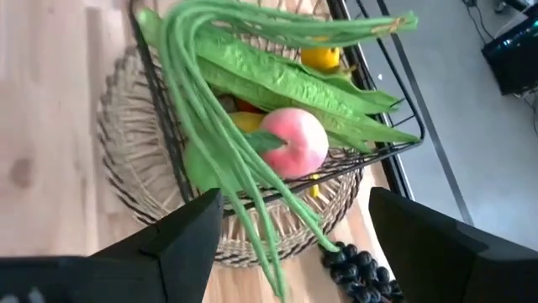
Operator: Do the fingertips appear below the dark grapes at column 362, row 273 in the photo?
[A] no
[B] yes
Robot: A
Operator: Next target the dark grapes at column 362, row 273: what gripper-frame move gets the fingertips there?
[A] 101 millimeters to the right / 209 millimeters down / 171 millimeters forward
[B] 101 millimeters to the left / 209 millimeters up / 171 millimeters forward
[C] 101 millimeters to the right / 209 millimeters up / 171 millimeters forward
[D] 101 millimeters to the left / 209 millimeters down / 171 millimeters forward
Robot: A
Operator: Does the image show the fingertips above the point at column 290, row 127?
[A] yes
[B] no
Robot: B
